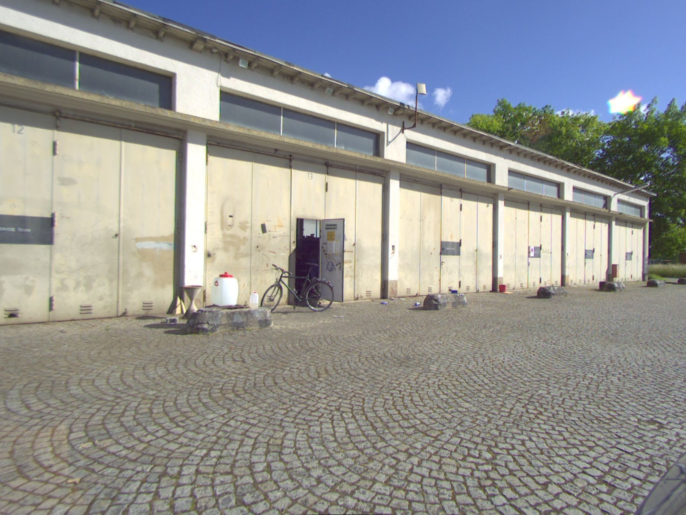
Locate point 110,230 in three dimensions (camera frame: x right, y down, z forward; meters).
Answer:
(-4.41, -0.49, 8.11)

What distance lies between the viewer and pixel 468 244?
1538cm

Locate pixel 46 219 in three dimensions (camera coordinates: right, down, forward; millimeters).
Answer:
(-5186, -636, 7463)

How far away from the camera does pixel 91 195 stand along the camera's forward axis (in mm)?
7898

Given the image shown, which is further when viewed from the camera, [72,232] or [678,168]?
[678,168]

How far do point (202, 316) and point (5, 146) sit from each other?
4.32 m

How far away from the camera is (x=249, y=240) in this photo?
9925 millimetres

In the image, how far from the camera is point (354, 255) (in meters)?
12.0

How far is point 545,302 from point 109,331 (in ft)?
37.6

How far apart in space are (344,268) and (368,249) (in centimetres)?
103

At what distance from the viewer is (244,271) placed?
9.88 m

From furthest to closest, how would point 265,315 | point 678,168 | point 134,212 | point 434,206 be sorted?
point 678,168 > point 434,206 > point 265,315 > point 134,212

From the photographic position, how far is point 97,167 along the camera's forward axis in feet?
26.1

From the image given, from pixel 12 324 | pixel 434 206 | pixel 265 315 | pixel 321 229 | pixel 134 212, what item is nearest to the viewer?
pixel 12 324

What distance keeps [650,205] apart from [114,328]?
31.9 meters

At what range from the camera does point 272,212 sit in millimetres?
10294

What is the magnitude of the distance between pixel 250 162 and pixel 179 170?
166cm

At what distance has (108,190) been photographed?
318 inches

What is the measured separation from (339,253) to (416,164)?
4.09 metres

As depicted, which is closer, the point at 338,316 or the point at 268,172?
the point at 338,316

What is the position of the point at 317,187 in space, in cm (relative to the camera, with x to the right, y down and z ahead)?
(-68, -176, 1112)

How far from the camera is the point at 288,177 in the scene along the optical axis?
10.5 metres
